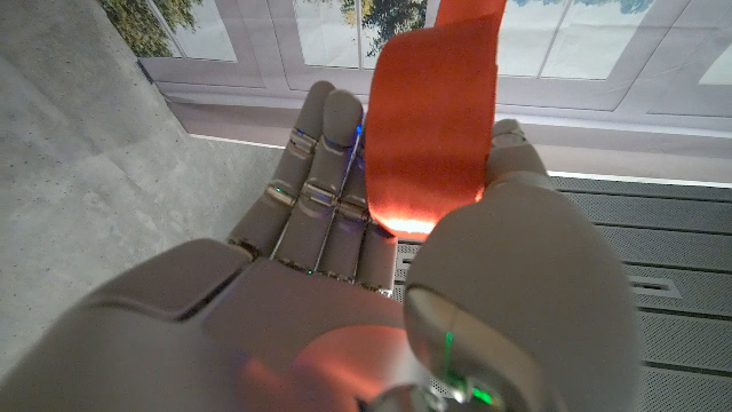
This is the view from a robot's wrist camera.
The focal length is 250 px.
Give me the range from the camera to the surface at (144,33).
About 0.529 m from the camera.
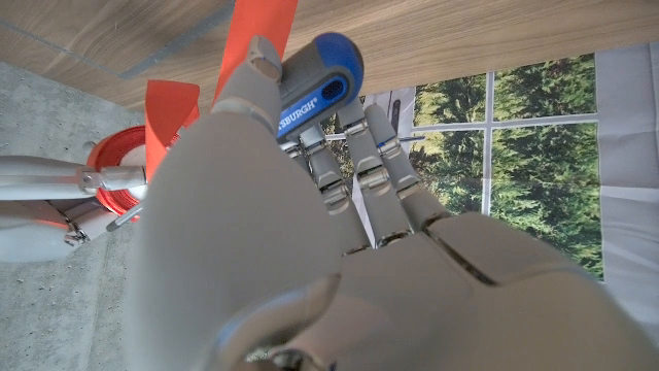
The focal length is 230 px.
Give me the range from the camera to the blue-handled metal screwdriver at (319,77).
About 0.110 m from the camera.
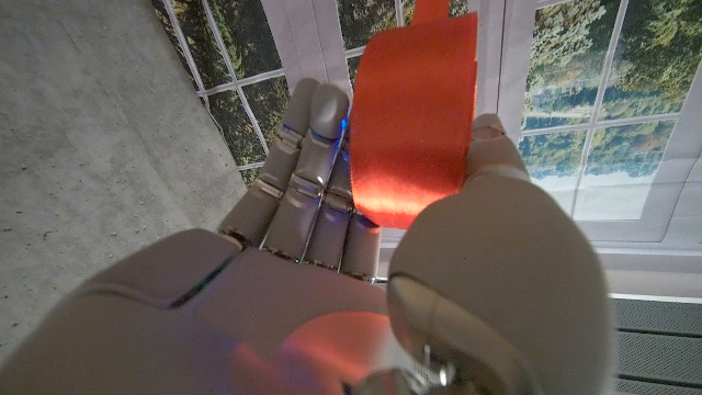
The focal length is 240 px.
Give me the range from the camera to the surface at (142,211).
About 0.569 m from the camera.
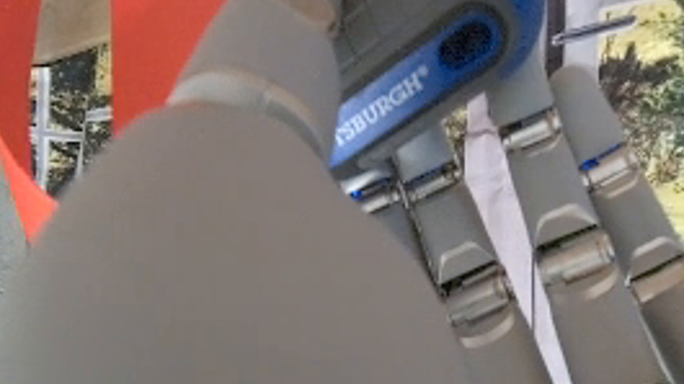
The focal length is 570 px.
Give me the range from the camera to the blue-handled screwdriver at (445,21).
About 0.112 m from the camera.
